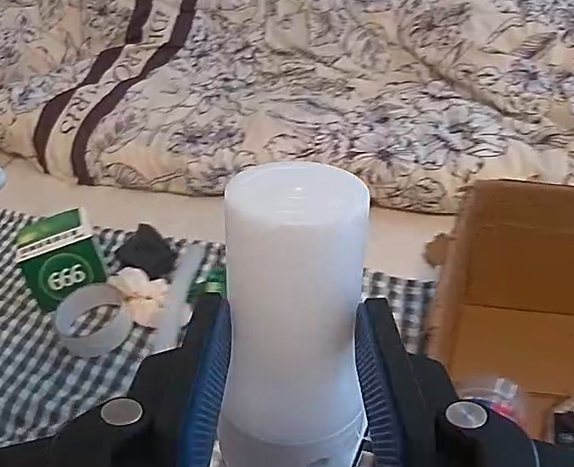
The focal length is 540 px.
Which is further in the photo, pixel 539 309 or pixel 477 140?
pixel 477 140

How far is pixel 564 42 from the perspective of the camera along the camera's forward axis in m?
0.72

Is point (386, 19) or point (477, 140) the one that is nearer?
point (477, 140)

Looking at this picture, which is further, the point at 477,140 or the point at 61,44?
the point at 61,44

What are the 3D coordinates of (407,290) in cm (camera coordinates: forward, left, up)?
(56.3, -12.7, -6.1)

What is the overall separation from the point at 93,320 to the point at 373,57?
62.5 centimetres

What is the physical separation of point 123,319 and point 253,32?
26.19 inches

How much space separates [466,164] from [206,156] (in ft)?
1.13

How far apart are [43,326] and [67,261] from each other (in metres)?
0.08

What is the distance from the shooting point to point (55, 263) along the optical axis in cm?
54.6

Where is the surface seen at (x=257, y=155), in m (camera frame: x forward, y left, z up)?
(0.710, 0.039, 0.102)

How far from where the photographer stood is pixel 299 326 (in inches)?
4.45

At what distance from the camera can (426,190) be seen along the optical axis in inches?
25.78

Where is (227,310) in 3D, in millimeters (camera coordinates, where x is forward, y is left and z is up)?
(120, 13, -17)

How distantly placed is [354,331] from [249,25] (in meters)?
0.98

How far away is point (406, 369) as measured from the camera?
0.09m

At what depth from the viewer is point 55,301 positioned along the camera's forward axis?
0.56 meters

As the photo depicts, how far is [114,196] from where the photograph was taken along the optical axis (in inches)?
30.65

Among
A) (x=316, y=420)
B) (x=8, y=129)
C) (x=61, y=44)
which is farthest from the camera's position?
(x=61, y=44)

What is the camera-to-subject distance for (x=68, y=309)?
552 millimetres

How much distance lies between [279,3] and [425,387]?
1.02 metres

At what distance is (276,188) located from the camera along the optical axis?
0.374ft

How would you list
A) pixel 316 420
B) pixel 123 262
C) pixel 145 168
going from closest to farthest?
pixel 316 420, pixel 123 262, pixel 145 168
